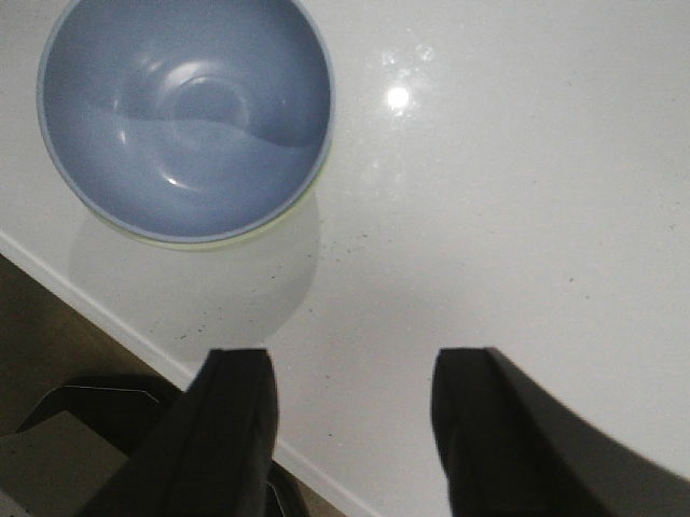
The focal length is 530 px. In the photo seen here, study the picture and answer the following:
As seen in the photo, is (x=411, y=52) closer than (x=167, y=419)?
No

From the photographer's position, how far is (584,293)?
0.30 meters

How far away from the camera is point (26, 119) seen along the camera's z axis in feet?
1.06

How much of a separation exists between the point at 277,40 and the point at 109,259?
153mm

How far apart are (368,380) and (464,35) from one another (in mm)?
231

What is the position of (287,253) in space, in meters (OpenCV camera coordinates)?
(-0.031, 0.004, 0.306)

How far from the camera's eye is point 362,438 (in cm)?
28.0

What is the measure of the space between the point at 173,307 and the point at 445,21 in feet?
0.83

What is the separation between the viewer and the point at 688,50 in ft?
1.16

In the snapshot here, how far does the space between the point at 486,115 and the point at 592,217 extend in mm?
88

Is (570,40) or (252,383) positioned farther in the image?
(570,40)

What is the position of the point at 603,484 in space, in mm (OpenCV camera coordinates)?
(34, 31, 69)

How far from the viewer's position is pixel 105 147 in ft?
0.91

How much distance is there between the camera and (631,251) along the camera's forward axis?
1.026ft

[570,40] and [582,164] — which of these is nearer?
[582,164]

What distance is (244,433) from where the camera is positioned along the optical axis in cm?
8.6

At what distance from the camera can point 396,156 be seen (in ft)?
1.07

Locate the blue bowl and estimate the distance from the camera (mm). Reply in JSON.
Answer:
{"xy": [184, 113], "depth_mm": 310}
